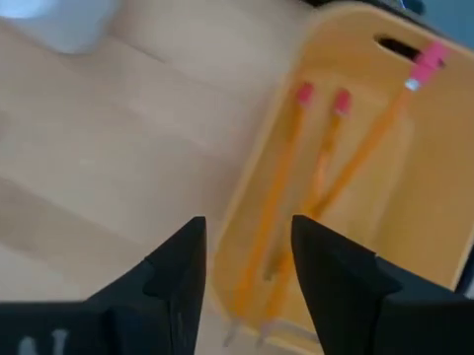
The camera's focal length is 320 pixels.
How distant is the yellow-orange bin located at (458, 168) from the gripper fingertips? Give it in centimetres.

19 centimeters

